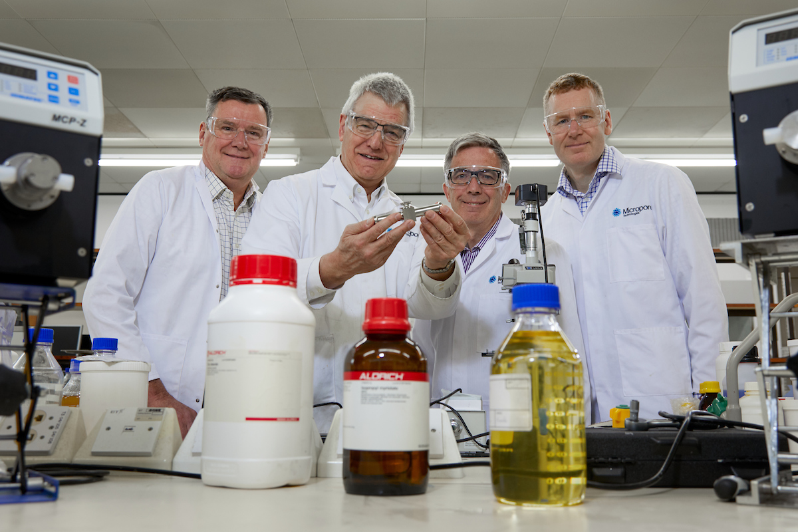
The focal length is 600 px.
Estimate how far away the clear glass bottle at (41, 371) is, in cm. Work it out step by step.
Endpoints: (42, 327), (60, 404)
True size: about 19.0 cm
Size in the image = sqrt((60 - 42)^2 + (404 - 327)^2) = 79 px
Distance from the camera = focal length * true size / size in the image = 600 * 19.0 / 79 = 144.3 cm
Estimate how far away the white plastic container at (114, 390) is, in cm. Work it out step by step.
Endpoints: (89, 355), (89, 434)
True size: about 13.8 cm
Size in the image = 434 - 355 = 79 px
Distance from the camera = focal length * true size / size in the image = 600 * 13.8 / 79 = 104.8 cm
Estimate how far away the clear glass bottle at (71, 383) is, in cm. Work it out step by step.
Endpoints: (73, 358), (70, 406)
True size: about 12.1 cm
Size in the image = sqrt((73 - 70)^2 + (406 - 358)^2) = 48 px
Distance from the camera = focal length * true size / size in the image = 600 * 12.1 / 48 = 151.2 cm
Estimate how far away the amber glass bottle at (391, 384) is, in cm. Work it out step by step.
Endpoints: (386, 298), (385, 495)
True size: about 21.7 cm
Size in the image = sqrt((386 - 385)^2 + (495 - 298)^2) = 197 px
Distance from the camera = focal length * true size / size in the image = 600 * 21.7 / 197 = 66.1 cm
